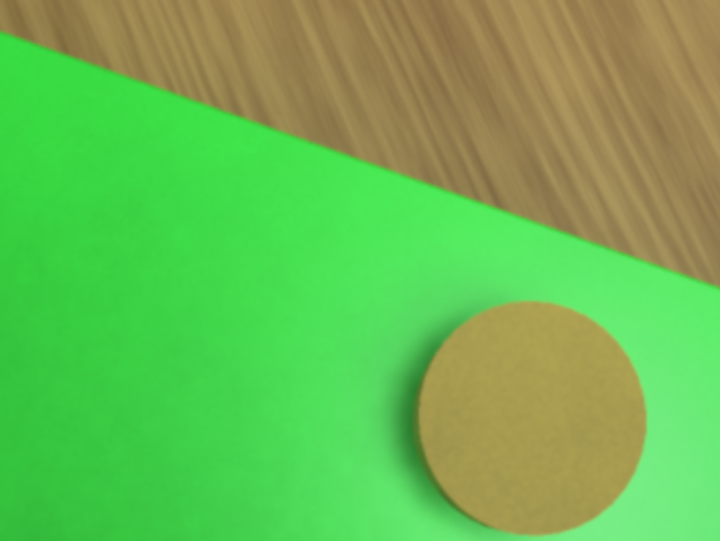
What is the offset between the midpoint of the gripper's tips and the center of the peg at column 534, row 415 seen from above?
3.5 centimeters
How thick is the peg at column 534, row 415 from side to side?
2.9 centimeters
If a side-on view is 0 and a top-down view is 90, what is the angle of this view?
79 degrees
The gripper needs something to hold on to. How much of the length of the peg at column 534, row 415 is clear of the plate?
1.1 centimeters
